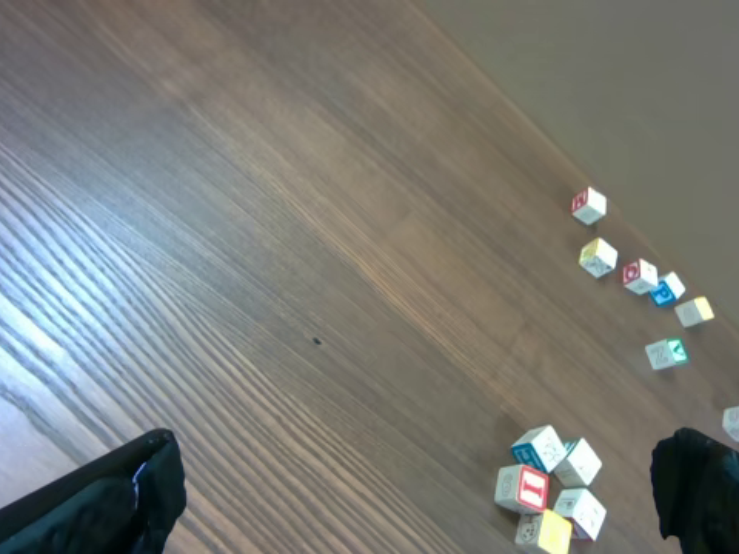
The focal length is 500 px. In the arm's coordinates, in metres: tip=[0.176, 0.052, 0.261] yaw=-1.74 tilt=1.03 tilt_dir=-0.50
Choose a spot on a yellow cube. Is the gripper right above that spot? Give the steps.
Yellow cube: pixel (544, 531)
Spot straight below the gripper: (211, 513)
Error right in the picture ≈ 0.245 m
Error up in the picture ≈ -0.006 m
Picture right, in the arm's axes = (cos(yaw), sin(yaw)) = (cos(-1.74), sin(-1.74)) = (-0.168, -0.986)
Picture up, in the arm's axes = (-sin(yaw), cos(yaw)) = (0.986, -0.168)
Move = error right · picture right + error up · picture up = 0.245 · (-0.168, -0.986) + (-0.006) · (0.986, -0.168) = (-0.047, -0.241) m
New position = tip + move = (0.176, 0.052) + (-0.047, -0.241) = (0.129, -0.189) m
Distance to move = √((-0.047)² + (-0.241)²) = 0.246 m
Lined up (within 0.02 m)? 0.246 ≥ 0.02, so no
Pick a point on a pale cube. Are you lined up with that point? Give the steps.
Pale cube: pixel (538, 448)
Spot straight below the gripper: (211, 513)
Error right in the picture ≈ 0.244 m
Error up in the picture ≈ 0.057 m
Picture right, in the arm's axes = (cos(yaw), sin(yaw)) = (cos(-1.74), sin(-1.74)) = (-0.168, -0.986)
Picture up, in the arm's axes = (-sin(yaw), cos(yaw)) = (0.986, -0.168)
Move = error right · picture right + error up · picture up = 0.244 · (-0.168, -0.986) + 0.057 · (0.986, -0.168) = (0.015, -0.250) m
New position = tip + move = (0.176, 0.052) + (0.015, -0.250) = (0.191, -0.198) m
Distance to move = √(0.015² + (-0.250)²) = 0.250 m
Lined up (within 0.02 m)? 0.250 ≥ 0.02, so no
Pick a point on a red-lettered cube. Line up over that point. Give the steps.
Red-lettered cube: pixel (524, 482)
Spot straight below the gripper: (211, 513)
Error right in the picture ≈ 0.226 m
Error up in the picture ≈ 0.030 m
Picture right, in the arm's axes = (cos(yaw), sin(yaw)) = (cos(-1.74), sin(-1.74)) = (-0.168, -0.986)
Picture up, in the arm's axes = (-sin(yaw), cos(yaw)) = (0.986, -0.168)
Move = error right · picture right + error up · picture up = 0.226 · (-0.168, -0.986) + 0.030 · (0.986, -0.168) = (-0.008, -0.228) m
New position = tip + move = (0.176, 0.052) + (-0.008, -0.228) = (0.168, -0.176) m
Distance to move = √((-0.008)² + (-0.228)²) = 0.228 m
Lined up before the move (within 0.02 m)? 0.228 ≥ 0.02, so no
